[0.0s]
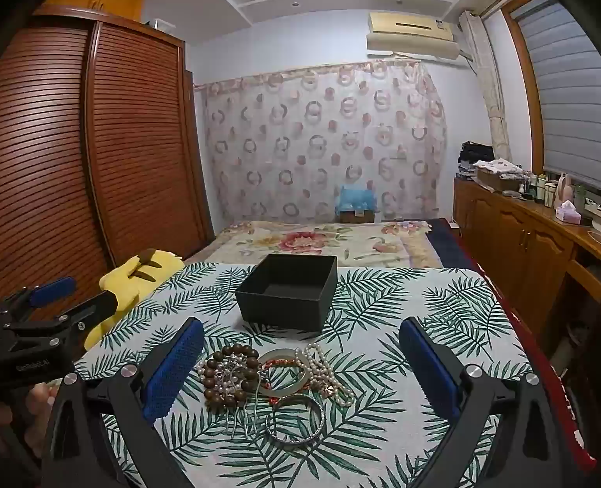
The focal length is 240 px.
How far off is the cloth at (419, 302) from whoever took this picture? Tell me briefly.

Somewhere near 0.34m.

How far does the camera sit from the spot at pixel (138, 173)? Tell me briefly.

Depth: 0.93m.

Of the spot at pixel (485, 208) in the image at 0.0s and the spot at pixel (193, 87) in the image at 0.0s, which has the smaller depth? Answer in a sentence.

The spot at pixel (485, 208) in the image at 0.0s is the nearer one.

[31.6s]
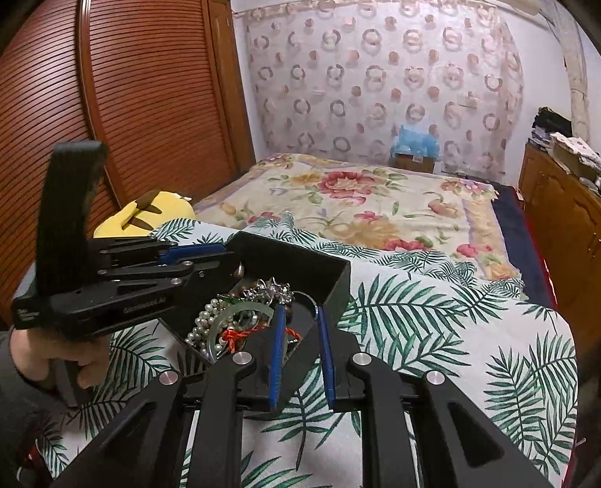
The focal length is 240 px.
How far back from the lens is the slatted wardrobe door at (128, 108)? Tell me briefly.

About 0.65m from the camera.

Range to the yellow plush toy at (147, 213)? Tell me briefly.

0.63m from the camera.

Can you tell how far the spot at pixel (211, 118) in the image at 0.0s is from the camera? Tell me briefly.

Its depth is about 2.10m.

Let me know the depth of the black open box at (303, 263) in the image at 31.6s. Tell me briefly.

I'd estimate 0.22m.

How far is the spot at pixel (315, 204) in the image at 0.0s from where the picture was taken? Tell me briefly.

About 2.29m from the camera.

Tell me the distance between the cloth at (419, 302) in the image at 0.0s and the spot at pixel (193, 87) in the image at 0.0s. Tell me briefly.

Around 2.72m.

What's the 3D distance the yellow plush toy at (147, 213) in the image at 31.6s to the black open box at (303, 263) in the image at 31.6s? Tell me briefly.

Approximately 0.64m.

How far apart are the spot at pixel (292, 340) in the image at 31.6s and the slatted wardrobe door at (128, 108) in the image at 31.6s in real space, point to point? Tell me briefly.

Straight line: 1.02m.

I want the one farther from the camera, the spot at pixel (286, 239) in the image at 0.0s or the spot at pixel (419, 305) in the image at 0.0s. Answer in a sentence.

The spot at pixel (286, 239) in the image at 0.0s sits farther back.

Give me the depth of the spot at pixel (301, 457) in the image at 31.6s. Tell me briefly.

Close to 0.12m.

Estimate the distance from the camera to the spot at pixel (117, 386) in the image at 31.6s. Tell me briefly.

About 0.16m from the camera.

